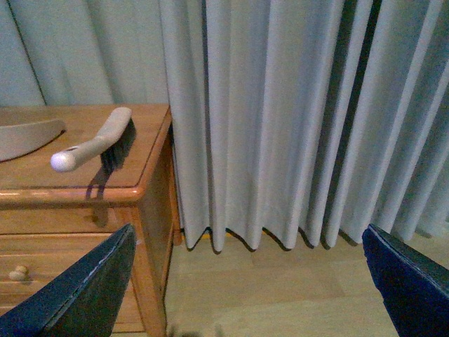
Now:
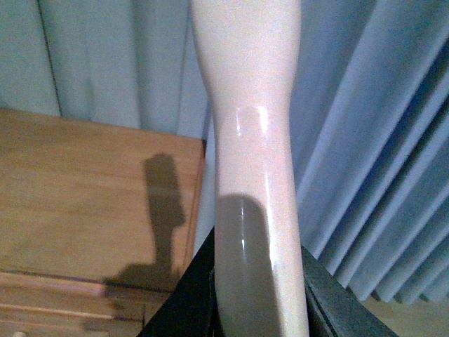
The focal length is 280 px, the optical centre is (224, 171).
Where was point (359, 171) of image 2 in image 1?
[313, 102]
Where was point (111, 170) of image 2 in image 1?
[86, 130]
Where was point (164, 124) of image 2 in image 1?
[134, 95]
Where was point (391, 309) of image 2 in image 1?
hidden
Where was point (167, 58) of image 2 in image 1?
[122, 31]
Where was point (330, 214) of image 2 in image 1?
[301, 153]
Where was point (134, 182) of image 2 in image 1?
hidden
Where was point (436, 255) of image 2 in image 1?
[418, 182]
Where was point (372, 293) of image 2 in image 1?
hidden
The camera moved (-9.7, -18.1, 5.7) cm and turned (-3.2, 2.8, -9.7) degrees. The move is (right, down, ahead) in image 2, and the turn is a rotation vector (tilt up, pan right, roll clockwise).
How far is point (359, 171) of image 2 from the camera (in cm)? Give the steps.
Same point in image 1: (313, 102)
Lens distortion: small
Without the rotation = (313, 102) rotated by (3.2, -2.8, 9.7) degrees = (311, 101)
Shift in y = 101 - 171 = -70 px
Pixels from centre = 101 - 171 = -70 px
Depth = (focal length × move down - pixels from centre × move ahead) / shift = (280 × (-18.1) - (-70) × 5.7) / (-70) = (-5068 - (-399)) / (-70) = -4669 / (-70) = 66.7 cm
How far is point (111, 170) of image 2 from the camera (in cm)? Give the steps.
Same point in image 1: (86, 130)
Lens distortion: small
Without the rotation = (86, 130) rotated by (3.2, -2.8, 9.7) degrees = (77, 88)
Shift in y = 88 - 170 = -82 px
Pixels from centre = 88 - 171 = -83 px
Depth = (focal length × move down - pixels from centre × move ahead) / shift = (280 × (-18.1) - (-83) × 5.7) / (-82) = (-5068 - (-473.1)) / (-82) = -4594.9 / (-82) = 56.0 cm
